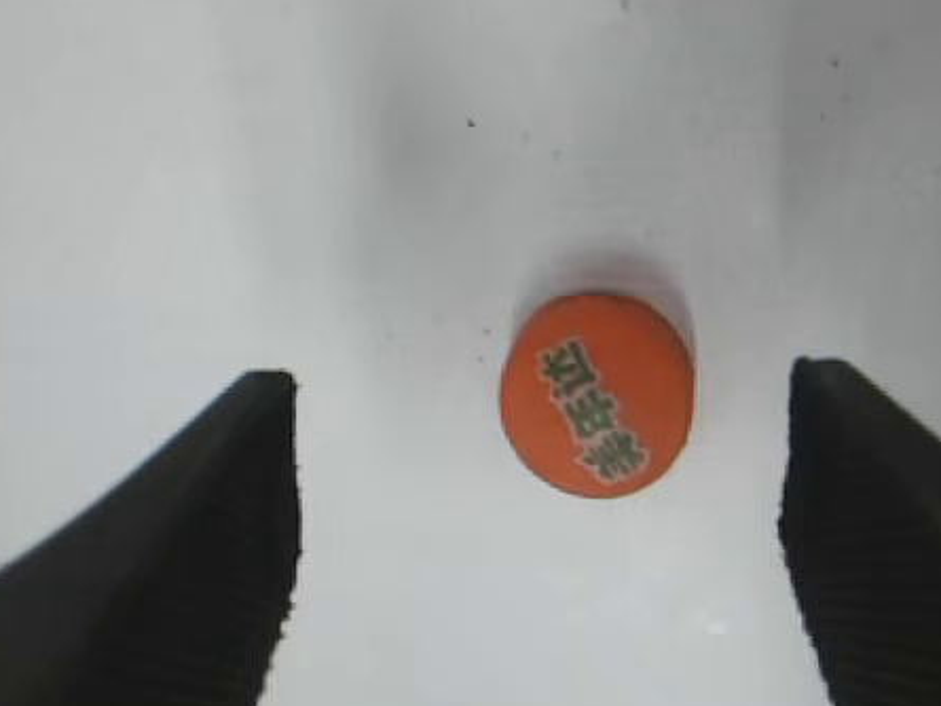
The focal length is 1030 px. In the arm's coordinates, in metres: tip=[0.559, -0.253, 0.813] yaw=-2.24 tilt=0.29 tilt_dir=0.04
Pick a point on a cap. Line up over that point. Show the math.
Cap: at (597, 392)
Spot straight below the gripper: (564, 394)
Offset right in the picture: about 0.005 m
Offset up in the picture: about 0.000 m
Picture right, in the arm's axes = (cos(yaw), sin(yaw)) = (cos(-2.24), sin(-2.24)) = (-0.620, -0.784)
Picture up, in the arm's axes = (-sin(yaw), cos(yaw)) = (0.784, -0.620)
Move = offset right * picture right + offset up * picture up = 0.005 * (-0.620, -0.784) + 0.000 * (0.784, -0.620) = (-0.003, -0.004) m
Goal = tip + move = (0.559, -0.253) + (-0.003, -0.004) = (0.556, -0.257) m
Length of the move = sqrt((-0.003)^2 + (-0.004)^2) = 0.005 m
Lined up before the move (within 0.02 m)? 0.005 < 0.02, so yes
